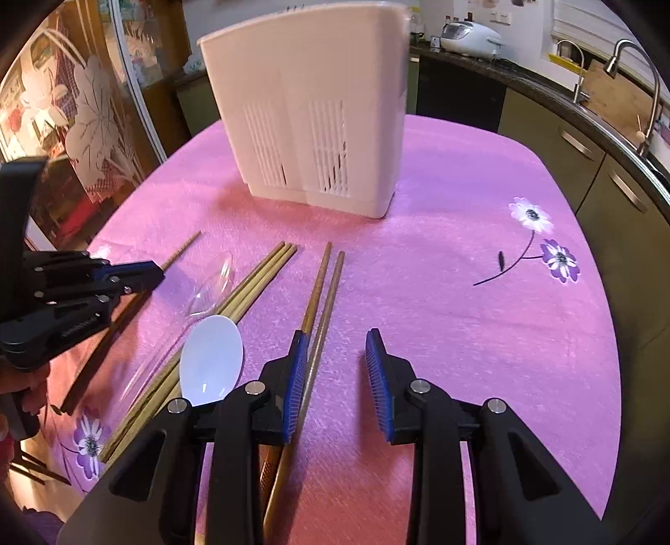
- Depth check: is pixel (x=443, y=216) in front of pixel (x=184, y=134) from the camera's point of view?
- yep
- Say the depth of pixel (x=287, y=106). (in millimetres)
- 139mm
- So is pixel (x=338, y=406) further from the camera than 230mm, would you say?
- nope
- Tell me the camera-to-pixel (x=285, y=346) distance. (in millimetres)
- 145mm
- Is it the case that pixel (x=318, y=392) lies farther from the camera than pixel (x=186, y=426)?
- yep
